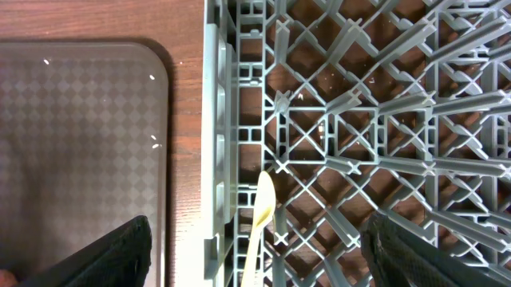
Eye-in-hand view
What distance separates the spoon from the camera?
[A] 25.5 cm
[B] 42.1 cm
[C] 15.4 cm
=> A
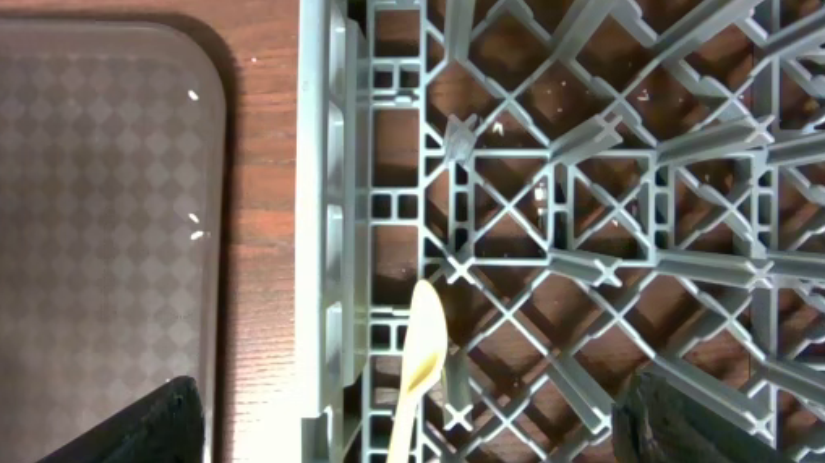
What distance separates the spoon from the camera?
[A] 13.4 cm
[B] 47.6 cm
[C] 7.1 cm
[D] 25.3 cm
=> D
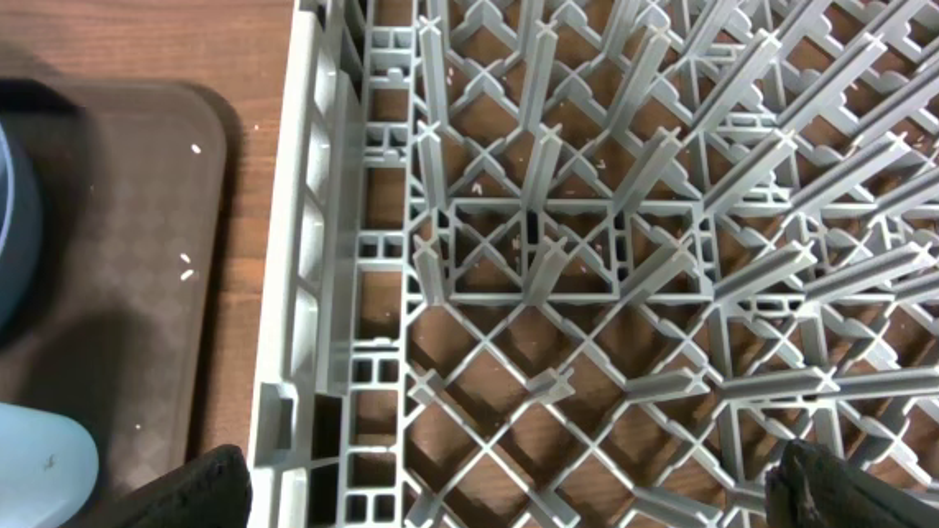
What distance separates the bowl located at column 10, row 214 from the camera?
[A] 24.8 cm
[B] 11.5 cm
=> A
